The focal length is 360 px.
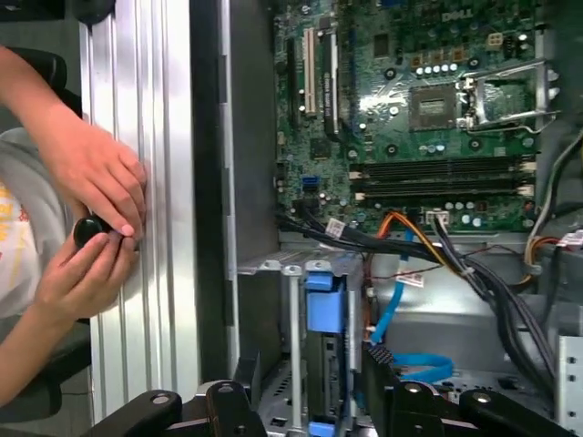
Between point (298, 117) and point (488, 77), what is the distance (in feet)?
0.596

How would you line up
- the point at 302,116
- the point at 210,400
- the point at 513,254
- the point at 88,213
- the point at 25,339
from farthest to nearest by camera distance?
the point at 25,339 → the point at 88,213 → the point at 302,116 → the point at 513,254 → the point at 210,400

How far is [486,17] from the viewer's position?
32.4 centimetres

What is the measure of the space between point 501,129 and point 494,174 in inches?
1.60

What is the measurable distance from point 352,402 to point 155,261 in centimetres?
32.2

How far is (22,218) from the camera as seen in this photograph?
637mm

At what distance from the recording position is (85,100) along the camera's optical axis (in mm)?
500

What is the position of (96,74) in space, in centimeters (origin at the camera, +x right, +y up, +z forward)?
(-26.6, 20.4, 49.3)

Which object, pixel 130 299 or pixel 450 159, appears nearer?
pixel 450 159

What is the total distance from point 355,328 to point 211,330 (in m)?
0.098

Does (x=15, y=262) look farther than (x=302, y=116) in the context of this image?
Yes

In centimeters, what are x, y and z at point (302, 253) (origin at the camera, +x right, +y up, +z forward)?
(1.2, -2.8, 32.8)

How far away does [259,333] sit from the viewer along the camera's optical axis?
338 millimetres

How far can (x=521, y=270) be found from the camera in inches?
12.91

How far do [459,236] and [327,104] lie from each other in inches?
6.95

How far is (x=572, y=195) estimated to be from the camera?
1.039 feet

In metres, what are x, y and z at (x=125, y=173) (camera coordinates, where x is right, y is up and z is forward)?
(-0.202, 0.060, 0.442)

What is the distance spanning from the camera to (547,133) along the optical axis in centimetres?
32.3

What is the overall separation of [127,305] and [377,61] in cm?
43.1

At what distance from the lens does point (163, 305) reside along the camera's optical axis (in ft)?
1.537

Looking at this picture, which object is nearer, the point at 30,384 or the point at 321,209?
the point at 321,209

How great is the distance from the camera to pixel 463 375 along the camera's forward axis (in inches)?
14.09

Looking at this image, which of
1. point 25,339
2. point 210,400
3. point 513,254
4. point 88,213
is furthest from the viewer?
point 25,339
